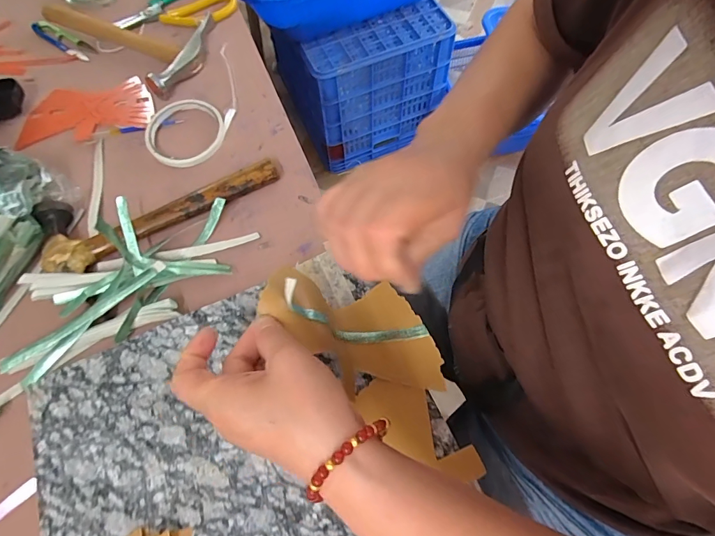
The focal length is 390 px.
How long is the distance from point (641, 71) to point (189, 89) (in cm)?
46.6

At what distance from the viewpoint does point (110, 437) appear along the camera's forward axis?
0.30 meters

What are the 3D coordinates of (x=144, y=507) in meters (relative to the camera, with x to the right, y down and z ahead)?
(-0.157, 0.175, 0.276)

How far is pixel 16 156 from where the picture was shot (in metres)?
0.38

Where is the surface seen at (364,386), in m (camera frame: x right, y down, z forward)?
(0.004, 0.095, 0.311)

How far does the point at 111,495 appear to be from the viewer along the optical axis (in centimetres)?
28.0

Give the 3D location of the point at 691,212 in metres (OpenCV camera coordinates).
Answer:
(0.150, -0.025, 0.181)

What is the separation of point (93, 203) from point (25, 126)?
0.15 m

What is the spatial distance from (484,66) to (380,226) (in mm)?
196

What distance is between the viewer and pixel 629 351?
0.20m

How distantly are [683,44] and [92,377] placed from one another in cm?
43.3

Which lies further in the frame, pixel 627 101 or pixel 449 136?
pixel 449 136

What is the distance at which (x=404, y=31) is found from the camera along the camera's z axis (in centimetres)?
100.1

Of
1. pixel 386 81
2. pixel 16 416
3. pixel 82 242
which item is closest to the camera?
pixel 16 416

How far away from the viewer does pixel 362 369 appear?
0.31 metres

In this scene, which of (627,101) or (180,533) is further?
(180,533)

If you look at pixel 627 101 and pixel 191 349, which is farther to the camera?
pixel 191 349

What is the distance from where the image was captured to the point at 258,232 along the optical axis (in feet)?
1.27

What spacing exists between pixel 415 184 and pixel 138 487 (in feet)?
0.97

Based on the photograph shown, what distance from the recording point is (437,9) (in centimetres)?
102.8

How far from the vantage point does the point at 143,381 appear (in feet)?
1.03

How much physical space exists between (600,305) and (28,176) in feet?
1.68

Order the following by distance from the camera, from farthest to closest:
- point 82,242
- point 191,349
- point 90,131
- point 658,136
point 90,131 > point 82,242 > point 191,349 > point 658,136
